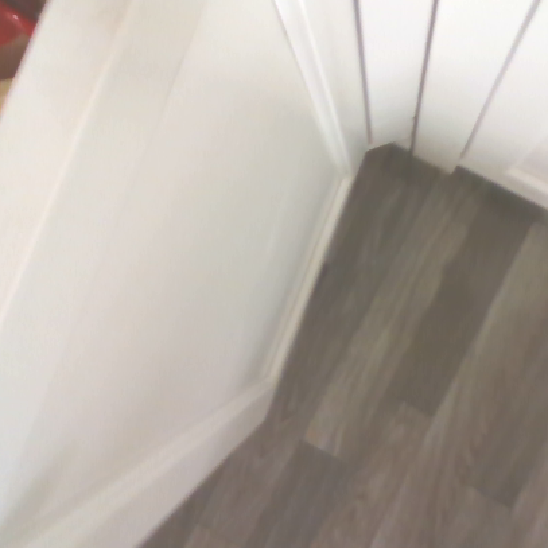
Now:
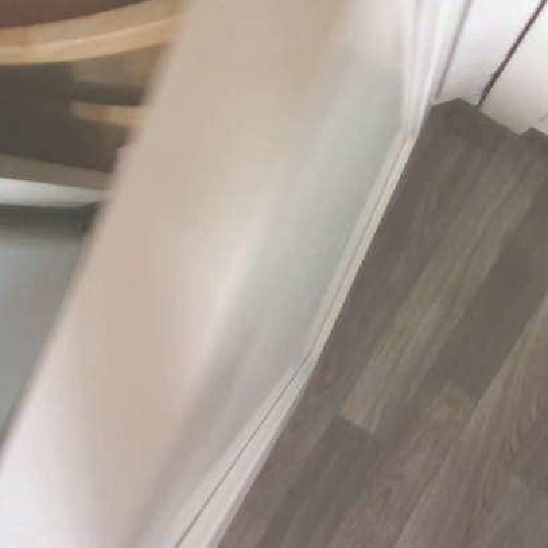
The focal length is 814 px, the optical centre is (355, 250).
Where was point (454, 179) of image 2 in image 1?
[396, 217]
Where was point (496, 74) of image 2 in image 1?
[416, 117]
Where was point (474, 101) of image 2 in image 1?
[406, 145]
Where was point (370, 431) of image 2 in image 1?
[334, 454]
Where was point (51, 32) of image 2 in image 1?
hidden
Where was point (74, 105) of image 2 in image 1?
hidden
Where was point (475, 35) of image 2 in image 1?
[381, 76]
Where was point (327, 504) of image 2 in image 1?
[297, 528]
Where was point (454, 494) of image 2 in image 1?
[415, 510]
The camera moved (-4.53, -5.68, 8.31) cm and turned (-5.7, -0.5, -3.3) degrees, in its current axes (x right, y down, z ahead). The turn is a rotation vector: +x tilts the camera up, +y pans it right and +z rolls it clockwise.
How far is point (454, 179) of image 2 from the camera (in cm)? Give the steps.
Match in image 1: (396, 217)
Lens distortion: small
Without the rotation = (396, 217) rotated by (5.7, 0.5, 3.3) degrees = (408, 138)
Disparity in x = 408 - 454 = -46 px
Pixels from centre = 408 - 355 = 53 px
Depth = (focal length × move right - pixels from centre × move ahead) / disparity = (814 × (-4.53) - 53 × 8.31) / (-46) = (-3687.42 - 440.43) / (-46) = -4127.85 / (-46) = 89.7 cm
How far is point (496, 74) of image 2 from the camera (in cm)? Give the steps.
Match in image 1: (416, 117)
Lens distortion: small
Without the rotation = (416, 117) rotated by (5.7, 0.5, 3.3) degrees = (435, 36)
Disparity in x = 435 - 496 = -61 px
Pixels from centre = 435 - 355 = 80 px
Depth = (focal length × move right - pixels from centre × move ahead) / disparity = (814 × (-4.53) - 80 × 8.31) / (-61) = (-3687.42 - 664.8) / (-61) = -4352.22 / (-61) = 71.3 cm
